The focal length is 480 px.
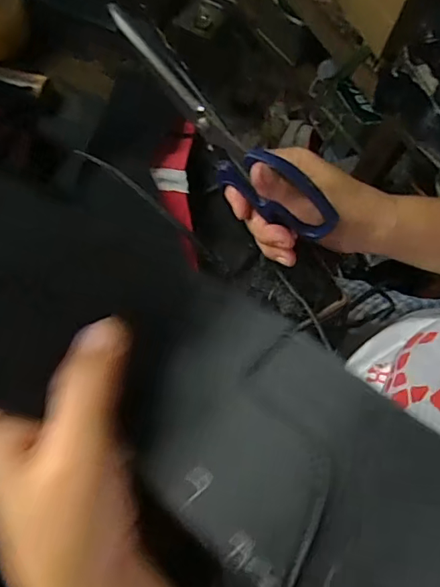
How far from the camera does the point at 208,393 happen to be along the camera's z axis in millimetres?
200

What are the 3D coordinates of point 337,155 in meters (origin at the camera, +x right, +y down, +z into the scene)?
(0.257, -0.301, 1.044)

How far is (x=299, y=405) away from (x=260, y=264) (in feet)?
0.72

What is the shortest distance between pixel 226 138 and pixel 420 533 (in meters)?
0.24

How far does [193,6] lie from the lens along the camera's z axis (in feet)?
3.99

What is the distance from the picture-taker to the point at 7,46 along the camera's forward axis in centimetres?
45.7

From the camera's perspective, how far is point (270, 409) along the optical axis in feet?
0.62

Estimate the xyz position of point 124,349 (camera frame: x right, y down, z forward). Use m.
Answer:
(-0.038, 0.022, 0.190)

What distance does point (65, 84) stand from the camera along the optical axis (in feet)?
1.51

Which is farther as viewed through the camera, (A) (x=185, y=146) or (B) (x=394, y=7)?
(B) (x=394, y=7)

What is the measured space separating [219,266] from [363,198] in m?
0.12

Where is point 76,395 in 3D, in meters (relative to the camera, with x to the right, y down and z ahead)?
(-0.053, 0.037, 0.176)

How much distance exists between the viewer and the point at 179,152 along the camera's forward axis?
37.8 centimetres

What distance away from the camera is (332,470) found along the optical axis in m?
0.18

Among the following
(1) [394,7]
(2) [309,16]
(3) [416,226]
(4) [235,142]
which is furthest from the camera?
(2) [309,16]

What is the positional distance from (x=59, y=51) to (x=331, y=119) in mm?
617

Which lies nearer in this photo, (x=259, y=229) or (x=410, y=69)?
(x=259, y=229)

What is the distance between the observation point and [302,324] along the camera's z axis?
381 mm

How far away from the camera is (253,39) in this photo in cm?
124.5

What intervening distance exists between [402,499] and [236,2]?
4.435 ft

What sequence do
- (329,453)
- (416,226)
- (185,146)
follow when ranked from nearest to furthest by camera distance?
1. (329,453)
2. (416,226)
3. (185,146)

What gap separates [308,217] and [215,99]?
1182mm

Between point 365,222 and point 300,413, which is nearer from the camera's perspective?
point 300,413
